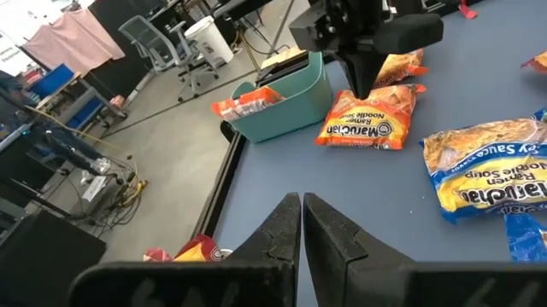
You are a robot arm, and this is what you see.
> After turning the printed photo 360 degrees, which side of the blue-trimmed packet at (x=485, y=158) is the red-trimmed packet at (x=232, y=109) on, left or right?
left
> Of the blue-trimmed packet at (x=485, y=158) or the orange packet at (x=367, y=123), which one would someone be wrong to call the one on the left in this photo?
the blue-trimmed packet
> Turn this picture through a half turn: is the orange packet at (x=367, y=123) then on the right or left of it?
left
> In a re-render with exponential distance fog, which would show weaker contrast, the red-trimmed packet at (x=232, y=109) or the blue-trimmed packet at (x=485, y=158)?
the red-trimmed packet
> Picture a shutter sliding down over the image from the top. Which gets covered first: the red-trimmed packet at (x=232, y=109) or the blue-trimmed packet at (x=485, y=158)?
the red-trimmed packet
